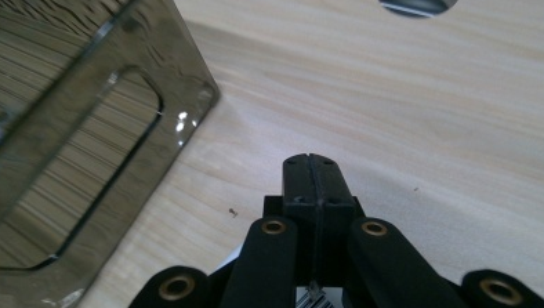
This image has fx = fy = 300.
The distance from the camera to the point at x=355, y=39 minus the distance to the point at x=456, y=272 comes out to 6.0 centimeters.
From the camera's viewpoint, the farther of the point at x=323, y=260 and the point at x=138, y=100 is the point at x=138, y=100.
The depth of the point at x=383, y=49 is 17.4 centimeters.
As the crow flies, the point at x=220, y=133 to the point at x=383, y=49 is 10.6 centimeters.
